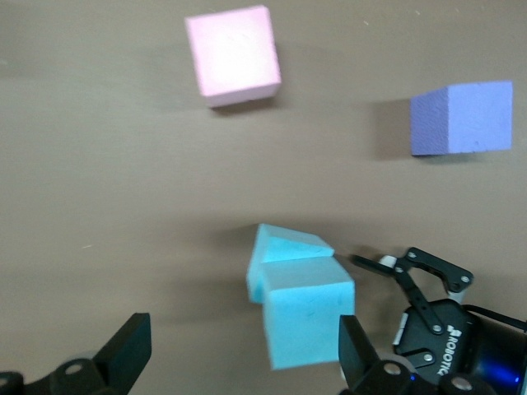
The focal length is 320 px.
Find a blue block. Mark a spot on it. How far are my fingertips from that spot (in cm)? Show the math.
Where the fingertips would meet: at (246, 321), depth ≈ 16.4 cm
Blue block: at (465, 117), depth ≈ 26.8 cm
Forward = object depth - fingertip depth = 26.8 - 16.4 = 10.4 cm
Right of the fingertips ≈ 17.9 cm
Down from the fingertips ≈ -13.3 cm
Straight-line distance = √(forward² + right² + down²) = √(10.4² + 17.9² + (-13.3)²) = 24.6 cm
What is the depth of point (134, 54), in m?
0.291
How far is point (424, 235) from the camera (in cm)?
34.4
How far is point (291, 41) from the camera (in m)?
0.303
